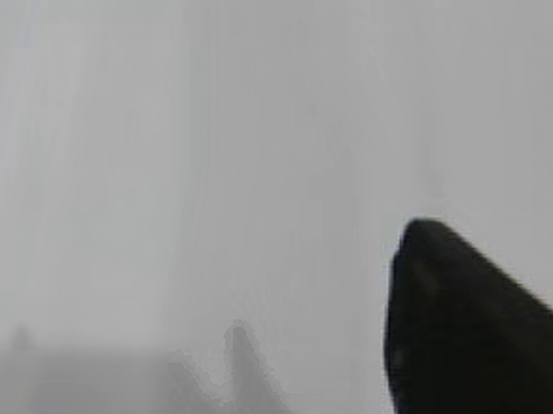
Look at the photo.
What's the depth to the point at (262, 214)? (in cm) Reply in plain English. The depth of the point at (262, 214) is 31.1 cm.
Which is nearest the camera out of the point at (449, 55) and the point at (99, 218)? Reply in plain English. Between the point at (99, 218) and the point at (449, 55), the nearer to the camera turns out to be the point at (99, 218).
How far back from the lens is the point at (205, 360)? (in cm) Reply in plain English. The picture puts the point at (205, 360) at a depth of 28.5 cm.
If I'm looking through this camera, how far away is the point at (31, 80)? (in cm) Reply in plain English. The picture puts the point at (31, 80) at a depth of 32.6 cm.
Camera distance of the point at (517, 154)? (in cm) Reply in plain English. The picture puts the point at (517, 154) at a depth of 33.3 cm.
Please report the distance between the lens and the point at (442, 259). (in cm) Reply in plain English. The depth of the point at (442, 259) is 11.0 cm.
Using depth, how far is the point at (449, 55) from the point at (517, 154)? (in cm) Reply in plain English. Straight-line distance, the point at (449, 55) to the point at (517, 154): 4.6 cm.
